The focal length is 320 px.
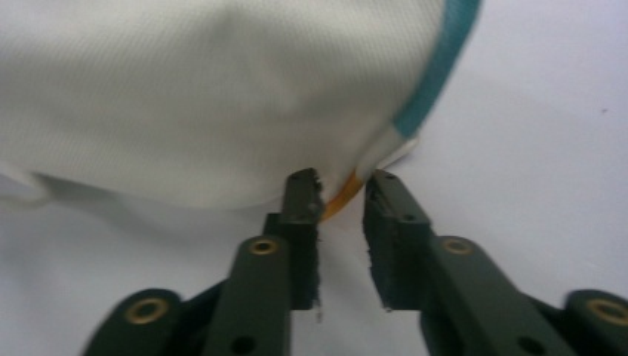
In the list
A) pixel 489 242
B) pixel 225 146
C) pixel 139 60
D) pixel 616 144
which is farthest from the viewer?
pixel 616 144

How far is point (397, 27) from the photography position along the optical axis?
7.9 cm

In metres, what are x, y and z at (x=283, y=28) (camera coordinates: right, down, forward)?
(-0.007, -0.037, 0.079)

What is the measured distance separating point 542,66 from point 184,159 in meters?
0.213

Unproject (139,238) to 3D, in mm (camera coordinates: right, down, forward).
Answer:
(-81, 28, 149)

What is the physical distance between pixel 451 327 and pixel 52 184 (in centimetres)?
19.8

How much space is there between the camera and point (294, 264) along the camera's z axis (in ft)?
0.256

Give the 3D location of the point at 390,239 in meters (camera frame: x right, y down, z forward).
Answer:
(0.018, 0.015, 0.077)

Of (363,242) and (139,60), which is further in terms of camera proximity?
(363,242)

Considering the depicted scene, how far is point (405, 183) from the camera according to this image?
6.12 inches

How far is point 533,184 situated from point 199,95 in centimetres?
15.1

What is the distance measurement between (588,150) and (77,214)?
0.256 m

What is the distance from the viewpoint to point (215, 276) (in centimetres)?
13.7

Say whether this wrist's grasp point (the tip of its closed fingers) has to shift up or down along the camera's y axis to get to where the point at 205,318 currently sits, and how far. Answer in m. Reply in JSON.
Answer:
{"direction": "down", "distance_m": 0.021}

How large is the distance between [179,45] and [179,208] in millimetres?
92

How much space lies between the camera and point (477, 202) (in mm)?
147

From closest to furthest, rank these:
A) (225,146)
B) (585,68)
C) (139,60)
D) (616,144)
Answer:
(139,60) → (225,146) → (616,144) → (585,68)

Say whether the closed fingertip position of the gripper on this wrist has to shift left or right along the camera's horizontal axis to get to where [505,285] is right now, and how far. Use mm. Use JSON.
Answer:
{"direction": "right", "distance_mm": 26}

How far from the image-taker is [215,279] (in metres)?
0.137

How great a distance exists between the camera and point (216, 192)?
12.8 centimetres

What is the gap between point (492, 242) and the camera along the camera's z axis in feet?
0.447

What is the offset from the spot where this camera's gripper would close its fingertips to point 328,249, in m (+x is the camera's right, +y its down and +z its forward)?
(-0.003, 0.025, 0.027)

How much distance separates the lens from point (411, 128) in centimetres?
9.2

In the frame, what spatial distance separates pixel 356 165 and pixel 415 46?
4.0 centimetres

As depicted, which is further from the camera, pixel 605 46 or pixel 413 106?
pixel 605 46

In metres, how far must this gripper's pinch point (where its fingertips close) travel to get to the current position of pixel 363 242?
0.037

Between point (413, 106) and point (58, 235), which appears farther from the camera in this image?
point (58, 235)
